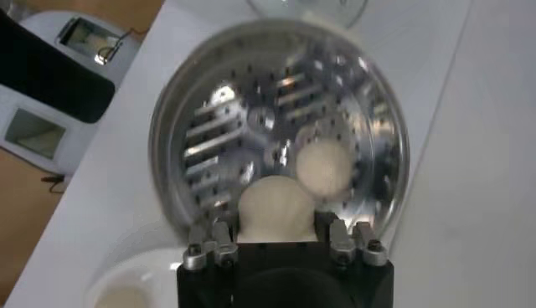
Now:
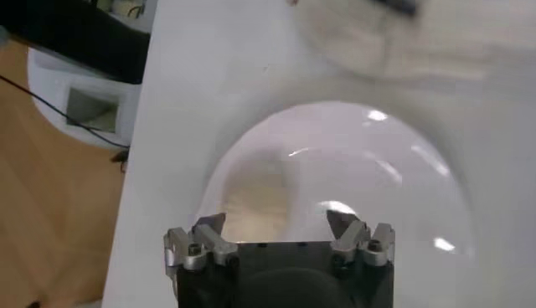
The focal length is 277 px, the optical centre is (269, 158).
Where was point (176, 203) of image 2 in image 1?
[65, 291]
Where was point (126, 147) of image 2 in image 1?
[61, 175]
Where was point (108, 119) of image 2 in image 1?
[52, 139]
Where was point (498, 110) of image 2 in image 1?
hidden
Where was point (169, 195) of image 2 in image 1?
[61, 283]
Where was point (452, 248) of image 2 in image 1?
out of view
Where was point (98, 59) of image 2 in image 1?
[53, 97]
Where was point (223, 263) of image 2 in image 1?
on the gripper
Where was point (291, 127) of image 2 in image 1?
[165, 256]
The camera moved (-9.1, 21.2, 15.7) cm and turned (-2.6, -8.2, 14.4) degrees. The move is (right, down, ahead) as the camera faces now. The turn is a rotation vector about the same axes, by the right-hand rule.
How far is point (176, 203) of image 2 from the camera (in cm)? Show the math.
Match in image 1: (65, 291)
Lens distortion: small
With the camera's turn undone = (65, 291) rotated by (2.6, 8.2, -14.4) degrees = (157, 303)
Disparity in y = 303 - 203 = 100 px
Pixels from centre = 303 - 158 = 145 px
Depth = (focal length * move down - pixels from centre * move ahead) / disparity = (277 * 21.2 - 145 * 15.7) / 100 = (5872.4 - 2276.5) / 100 = 3595.9 / 100 = 36.0 cm
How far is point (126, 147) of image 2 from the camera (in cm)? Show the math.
Match in image 1: (61, 175)
Lens distortion: small
With the camera's turn undone = (61, 175) rotated by (2.6, 8.2, -14.4) degrees = (126, 203)
Disparity in y = 203 - 147 = 56 px
Pixels from centre = 203 - 158 = 45 px
Depth = (focal length * move down - pixels from centre * move ahead) / disparity = (277 * 21.2 - 45 * 15.7) / 56 = (5872.4 - 706.5) / 56 = 5165.9 / 56 = 92.2 cm
